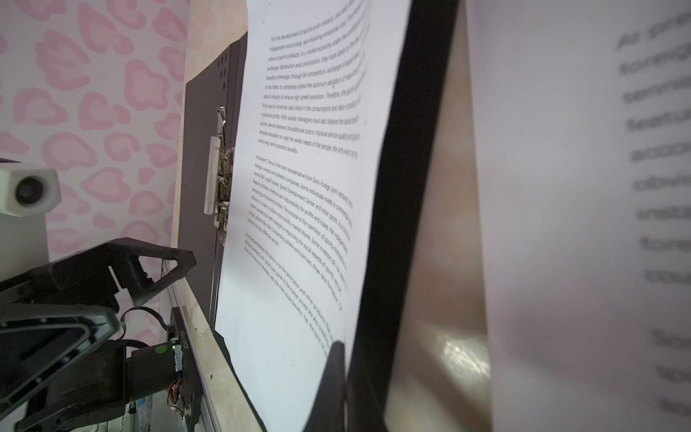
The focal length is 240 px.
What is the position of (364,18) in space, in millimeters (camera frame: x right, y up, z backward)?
(10, 87, -112)

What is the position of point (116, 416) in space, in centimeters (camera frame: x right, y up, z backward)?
(-29.2, -23.9, -30.8)

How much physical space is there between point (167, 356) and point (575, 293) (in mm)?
474

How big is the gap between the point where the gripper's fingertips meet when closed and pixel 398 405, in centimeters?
3.3

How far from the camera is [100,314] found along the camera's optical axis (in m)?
0.142

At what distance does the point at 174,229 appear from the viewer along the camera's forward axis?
1.686ft

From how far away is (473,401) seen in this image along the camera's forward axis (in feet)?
0.261

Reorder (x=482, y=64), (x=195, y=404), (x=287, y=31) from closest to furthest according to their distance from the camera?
(x=482, y=64) → (x=287, y=31) → (x=195, y=404)

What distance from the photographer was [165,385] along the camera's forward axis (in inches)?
13.86

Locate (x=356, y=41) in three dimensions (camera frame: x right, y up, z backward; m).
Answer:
(0.006, 0.079, -0.116)

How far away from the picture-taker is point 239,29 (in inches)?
9.80

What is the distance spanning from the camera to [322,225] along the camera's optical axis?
13.6cm

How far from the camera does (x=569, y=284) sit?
0.063 metres

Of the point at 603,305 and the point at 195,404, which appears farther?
the point at 195,404

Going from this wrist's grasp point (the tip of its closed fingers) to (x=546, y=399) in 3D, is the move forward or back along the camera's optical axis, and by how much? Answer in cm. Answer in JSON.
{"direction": "back", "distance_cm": 2.9}

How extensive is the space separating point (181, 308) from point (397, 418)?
457 millimetres

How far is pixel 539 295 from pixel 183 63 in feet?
2.338

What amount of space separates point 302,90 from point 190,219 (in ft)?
1.075

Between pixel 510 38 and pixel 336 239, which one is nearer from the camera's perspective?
pixel 510 38

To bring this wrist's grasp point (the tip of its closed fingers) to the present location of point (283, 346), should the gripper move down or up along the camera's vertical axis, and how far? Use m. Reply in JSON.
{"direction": "down", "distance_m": 0.033}

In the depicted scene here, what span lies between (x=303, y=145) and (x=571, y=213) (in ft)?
0.422

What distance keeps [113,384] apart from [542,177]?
47.2cm

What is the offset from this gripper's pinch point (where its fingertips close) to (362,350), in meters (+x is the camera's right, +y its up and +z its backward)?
(0.010, -0.009, -0.021)

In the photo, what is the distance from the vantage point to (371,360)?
0.365 ft

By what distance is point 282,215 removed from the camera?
0.170 meters

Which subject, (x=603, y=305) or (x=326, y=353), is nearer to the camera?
(x=603, y=305)

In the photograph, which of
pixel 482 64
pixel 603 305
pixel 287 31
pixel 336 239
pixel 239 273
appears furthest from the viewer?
pixel 239 273
